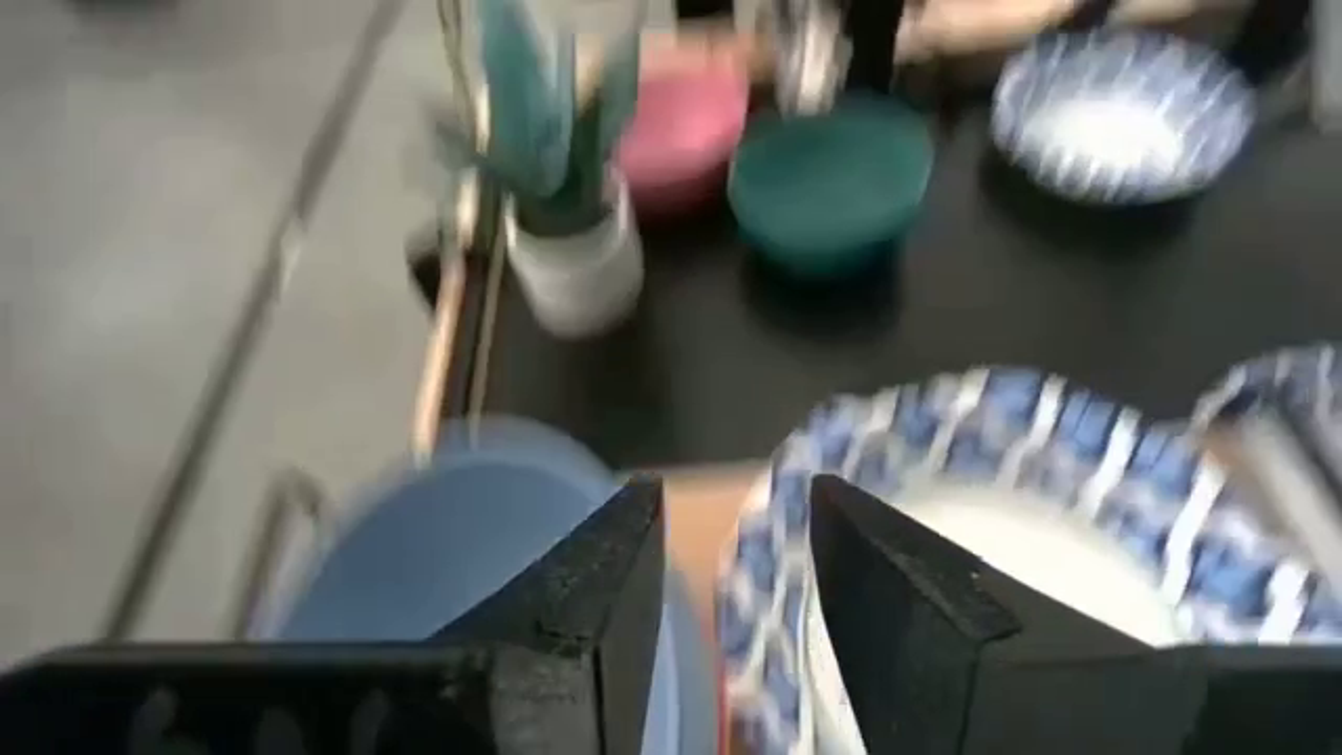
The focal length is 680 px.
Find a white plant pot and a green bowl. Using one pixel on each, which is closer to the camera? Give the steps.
White plant pot: pixel (579, 271), depth ≈ 50.7 cm
Green bowl: pixel (827, 185), depth ≈ 56.3 cm
Comparison: 50.7 < 56.3
Answer: white plant pot
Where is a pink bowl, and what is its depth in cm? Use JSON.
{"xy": [682, 135], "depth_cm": 62.2}
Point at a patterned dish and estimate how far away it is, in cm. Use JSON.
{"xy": [1120, 103], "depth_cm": 59.5}
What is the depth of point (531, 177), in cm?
43.1
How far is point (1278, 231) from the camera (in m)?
0.513
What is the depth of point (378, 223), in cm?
201.7
